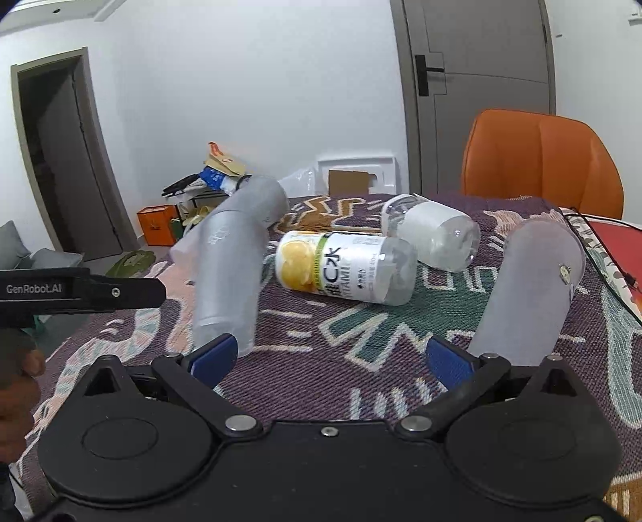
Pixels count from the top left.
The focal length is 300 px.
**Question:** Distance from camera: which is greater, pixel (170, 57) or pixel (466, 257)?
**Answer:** Pixel (170, 57)

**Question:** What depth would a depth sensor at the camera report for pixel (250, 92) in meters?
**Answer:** 1.57 m

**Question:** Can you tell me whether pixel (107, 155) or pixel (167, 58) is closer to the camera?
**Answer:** Pixel (167, 58)

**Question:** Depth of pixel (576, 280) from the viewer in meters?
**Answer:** 0.18 m

